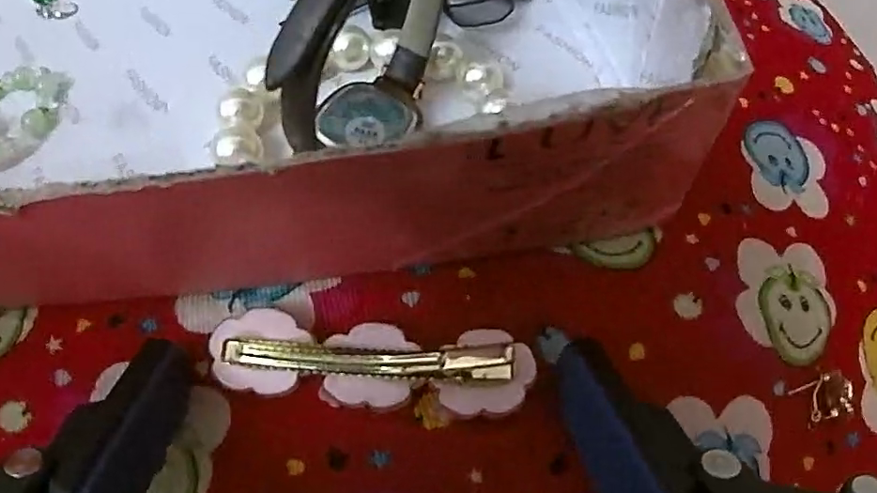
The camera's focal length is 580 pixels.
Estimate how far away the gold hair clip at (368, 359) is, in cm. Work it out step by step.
True size ≈ 5.9 cm
Opposite edges: (219, 355), (513, 364)
Size in pixels = √((513 - 219)² + (364 - 355)²) = 294 px
Distance from the camera = focal length · true size / size in pixels = 580 · 5.9 / 294 = 11.6 cm
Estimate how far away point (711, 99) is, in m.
0.099
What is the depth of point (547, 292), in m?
0.126
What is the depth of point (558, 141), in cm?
9.6
